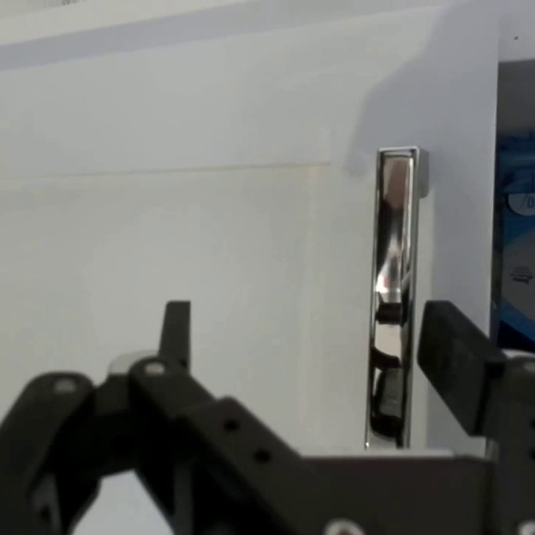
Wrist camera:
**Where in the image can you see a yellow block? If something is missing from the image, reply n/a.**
n/a

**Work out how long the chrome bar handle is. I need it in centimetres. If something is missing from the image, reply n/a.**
10 centimeters

